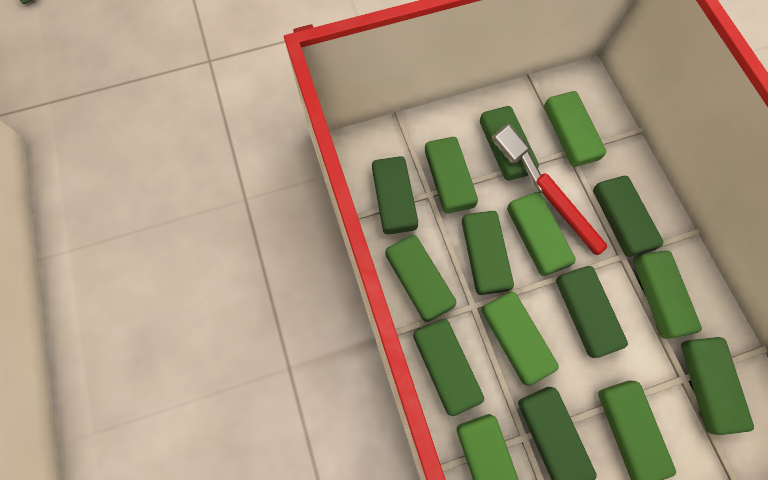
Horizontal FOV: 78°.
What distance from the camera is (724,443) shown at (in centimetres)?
68.4

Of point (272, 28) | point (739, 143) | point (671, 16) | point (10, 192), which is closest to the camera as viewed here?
point (739, 143)

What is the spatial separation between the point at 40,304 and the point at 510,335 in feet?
2.42

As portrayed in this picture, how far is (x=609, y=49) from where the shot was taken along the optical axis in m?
0.86

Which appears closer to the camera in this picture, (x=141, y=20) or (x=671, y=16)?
(x=671, y=16)

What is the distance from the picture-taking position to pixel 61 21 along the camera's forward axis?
3.049 feet

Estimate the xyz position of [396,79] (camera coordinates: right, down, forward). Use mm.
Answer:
(20, -259, 760)

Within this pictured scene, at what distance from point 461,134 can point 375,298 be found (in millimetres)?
436

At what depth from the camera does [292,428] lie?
70.3 centimetres

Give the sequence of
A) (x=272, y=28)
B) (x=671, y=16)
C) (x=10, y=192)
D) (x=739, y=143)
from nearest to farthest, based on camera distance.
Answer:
(x=739, y=143) → (x=671, y=16) → (x=10, y=192) → (x=272, y=28)

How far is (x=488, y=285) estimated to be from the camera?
723 millimetres

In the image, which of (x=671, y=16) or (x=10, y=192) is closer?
(x=671, y=16)

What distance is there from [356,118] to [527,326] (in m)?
0.45

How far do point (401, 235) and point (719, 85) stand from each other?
503mm

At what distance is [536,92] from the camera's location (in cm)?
86.0

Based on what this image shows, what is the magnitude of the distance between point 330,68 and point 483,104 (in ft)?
1.02

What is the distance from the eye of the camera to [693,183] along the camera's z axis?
760 mm

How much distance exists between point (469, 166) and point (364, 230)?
216mm

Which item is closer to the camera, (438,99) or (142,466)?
(142,466)

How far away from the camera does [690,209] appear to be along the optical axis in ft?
2.57

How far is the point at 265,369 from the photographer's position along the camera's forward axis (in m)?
0.73

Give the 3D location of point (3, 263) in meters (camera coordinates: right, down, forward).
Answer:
(-0.562, 0.035, 0.697)

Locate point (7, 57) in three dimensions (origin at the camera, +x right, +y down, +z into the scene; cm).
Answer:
(-72.1, -34.9, 90.2)
